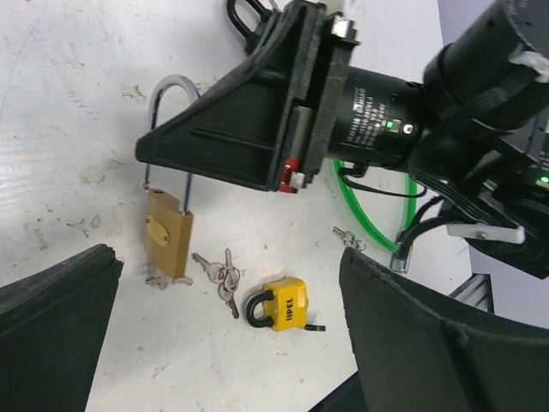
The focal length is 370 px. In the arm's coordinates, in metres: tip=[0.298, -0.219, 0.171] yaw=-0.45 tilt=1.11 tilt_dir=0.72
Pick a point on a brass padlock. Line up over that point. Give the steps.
Brass padlock: pixel (168, 231)
Where the gripper would land: (97, 246)
Error right in the image ≈ 0.028 m
Error up in the image ≈ 0.011 m
Image right, in the arm's axes = (cos(yaw), sin(yaw)) = (cos(-0.45), sin(-0.45)) = (0.900, -0.435)
Image up, in the arm's axes = (-sin(yaw), cos(yaw)) = (0.435, 0.900)
Move = error right × image right + error up × image up = 0.028 × (0.900, -0.435) + 0.011 × (0.435, 0.900) = (0.030, -0.002) m
Goal = tip + move = (0.298, -0.219) + (0.030, -0.002) = (0.328, -0.221) m
Distance to move = √(0.030² + (-0.002)²) = 0.030 m
Lined up before moving (within 0.02 m)? 0.030 ≥ 0.02, so no
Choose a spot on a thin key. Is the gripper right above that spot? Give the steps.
Thin key: pixel (214, 268)
Where the gripper would land: (97, 246)
Error right in the image ≈ 0.104 m
Error up in the image ≈ -0.020 m
Image right, in the arm's axes = (cos(yaw), sin(yaw)) = (cos(-0.45), sin(-0.45)) = (0.900, -0.435)
Image up, in the arm's axes = (-sin(yaw), cos(yaw)) = (0.435, 0.900)
Move = error right × image right + error up × image up = 0.104 × (0.900, -0.435) + (-0.020) × (0.435, 0.900) = (0.085, -0.063) m
Goal = tip + move = (0.298, -0.219) + (0.085, -0.063) = (0.383, -0.282) m
Distance to move = √(0.085² + (-0.063)²) = 0.106 m
Lined up (within 0.02 m)? 0.106 ≥ 0.02, so no
